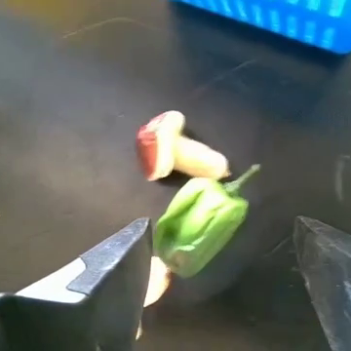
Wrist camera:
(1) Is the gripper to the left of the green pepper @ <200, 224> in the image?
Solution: Nope.
